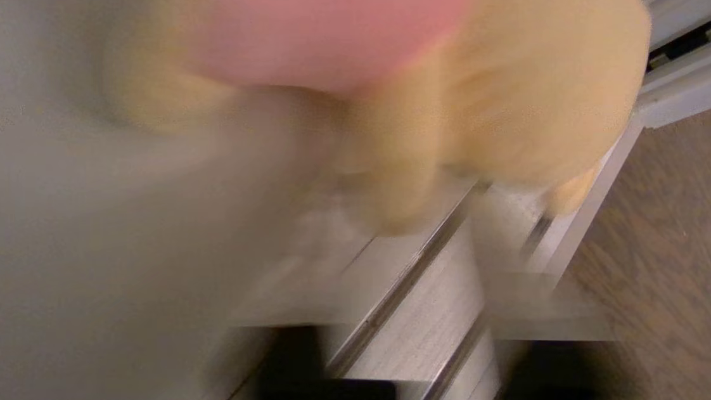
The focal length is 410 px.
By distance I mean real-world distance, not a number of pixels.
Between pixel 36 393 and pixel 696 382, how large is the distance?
42.9 cm

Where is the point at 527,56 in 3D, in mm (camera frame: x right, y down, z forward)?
(48, -40, 114)

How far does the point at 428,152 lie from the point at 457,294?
0.081m

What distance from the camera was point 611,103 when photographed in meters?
0.123

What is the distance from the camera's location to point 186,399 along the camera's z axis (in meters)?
0.127

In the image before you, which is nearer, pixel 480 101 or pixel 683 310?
pixel 480 101

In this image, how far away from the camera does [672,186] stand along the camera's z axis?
0.377m

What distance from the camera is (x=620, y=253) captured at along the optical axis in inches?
12.74

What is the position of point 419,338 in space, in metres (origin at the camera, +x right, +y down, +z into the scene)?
(0.025, 0.055, 0.161)

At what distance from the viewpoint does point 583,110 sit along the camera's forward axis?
4.81 inches

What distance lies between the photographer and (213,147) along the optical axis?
144mm

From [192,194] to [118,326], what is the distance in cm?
4.5

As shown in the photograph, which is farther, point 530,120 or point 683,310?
point 683,310

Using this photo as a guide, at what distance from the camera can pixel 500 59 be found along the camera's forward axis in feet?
0.376

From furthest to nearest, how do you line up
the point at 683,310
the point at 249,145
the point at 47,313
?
the point at 683,310 → the point at 249,145 → the point at 47,313

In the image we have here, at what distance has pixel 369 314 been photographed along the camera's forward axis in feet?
0.503

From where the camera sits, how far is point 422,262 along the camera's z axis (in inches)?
6.70

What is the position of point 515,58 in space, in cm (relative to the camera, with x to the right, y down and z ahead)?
(4.5, -4.0, 11.4)

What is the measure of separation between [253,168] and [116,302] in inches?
2.35

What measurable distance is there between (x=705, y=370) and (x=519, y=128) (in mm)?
355

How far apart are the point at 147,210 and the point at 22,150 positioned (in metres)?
0.036

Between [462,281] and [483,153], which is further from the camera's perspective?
[462,281]

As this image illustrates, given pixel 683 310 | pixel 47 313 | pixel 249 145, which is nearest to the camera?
pixel 47 313
